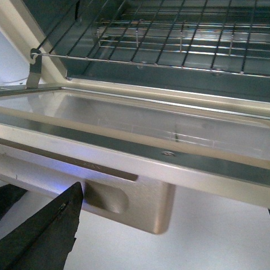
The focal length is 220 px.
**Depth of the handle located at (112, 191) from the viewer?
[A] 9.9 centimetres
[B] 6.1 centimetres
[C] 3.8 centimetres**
[A] 9.9 centimetres

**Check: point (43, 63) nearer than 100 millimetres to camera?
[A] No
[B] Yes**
[A] No

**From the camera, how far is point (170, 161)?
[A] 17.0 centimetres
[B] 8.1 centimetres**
[B] 8.1 centimetres

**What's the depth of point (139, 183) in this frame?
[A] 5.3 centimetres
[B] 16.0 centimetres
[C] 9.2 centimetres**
[C] 9.2 centimetres

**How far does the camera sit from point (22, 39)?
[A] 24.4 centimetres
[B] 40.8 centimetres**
[A] 24.4 centimetres

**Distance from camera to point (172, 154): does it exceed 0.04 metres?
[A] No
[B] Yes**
[B] Yes

